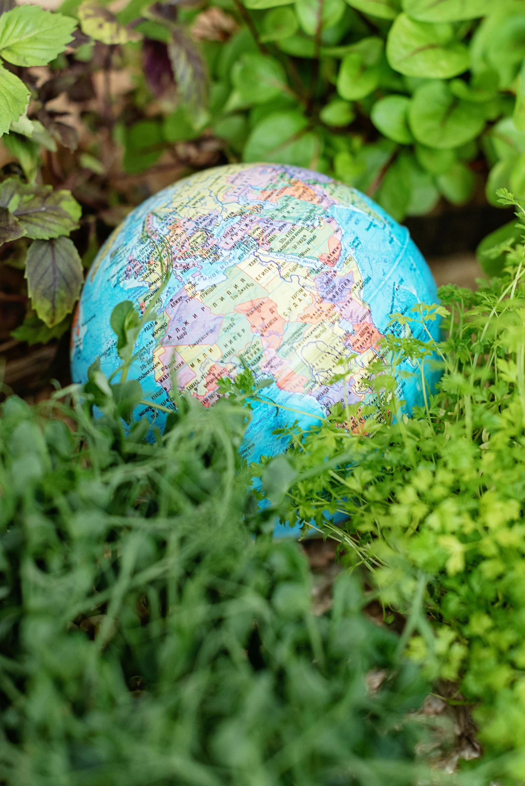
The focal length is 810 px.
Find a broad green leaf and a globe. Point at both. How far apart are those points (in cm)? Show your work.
Broad green leaf: at (53, 278), depth ≈ 48.7 cm
Globe: at (257, 295), depth ≈ 43.3 cm
Gap across the image ≈ 12.4 cm
Depth gap = 48.7 − 43.3 = 5.4 cm
Straight-line distance = √(gap across the image² + depth gap²) = √(12.4² + 5.4²) = 13.5 cm
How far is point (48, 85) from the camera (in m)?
0.530
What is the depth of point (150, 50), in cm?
57.7
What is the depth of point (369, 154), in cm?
60.5
